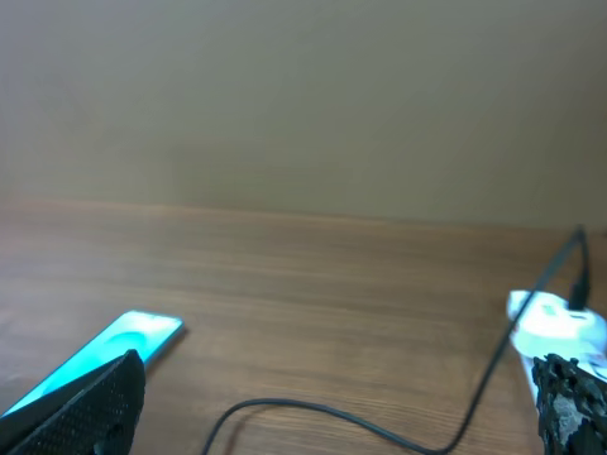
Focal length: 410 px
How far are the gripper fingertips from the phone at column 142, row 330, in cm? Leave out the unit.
34.8
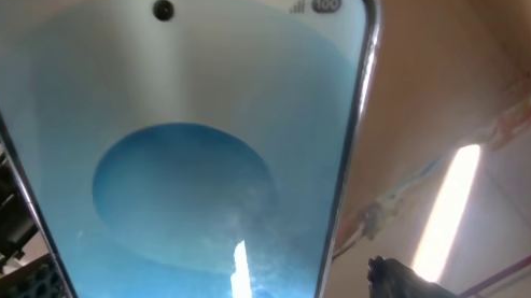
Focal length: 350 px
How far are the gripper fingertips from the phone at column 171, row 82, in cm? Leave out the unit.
5.6
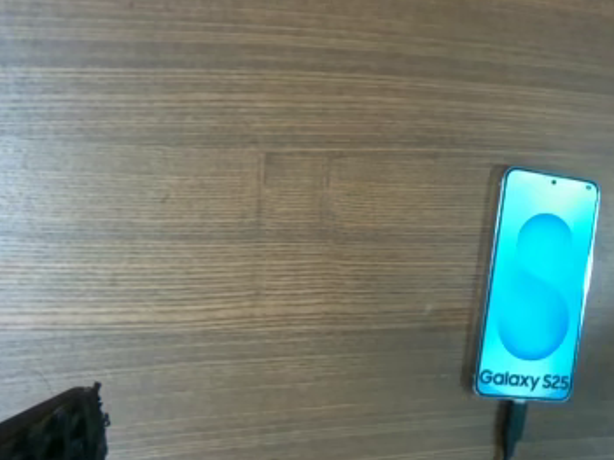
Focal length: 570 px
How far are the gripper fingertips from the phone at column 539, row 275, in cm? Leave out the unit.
28.9
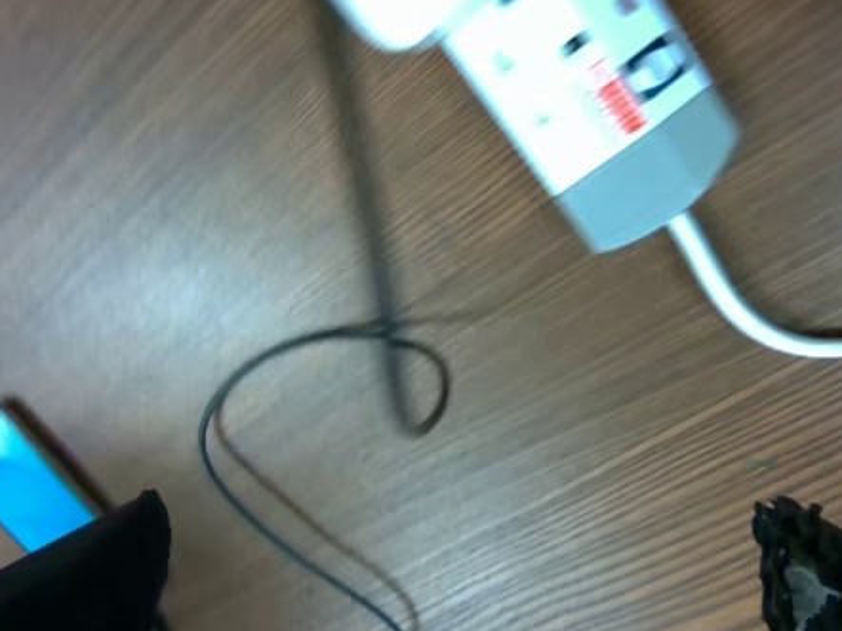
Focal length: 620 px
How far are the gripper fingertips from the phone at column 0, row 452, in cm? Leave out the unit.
37.0
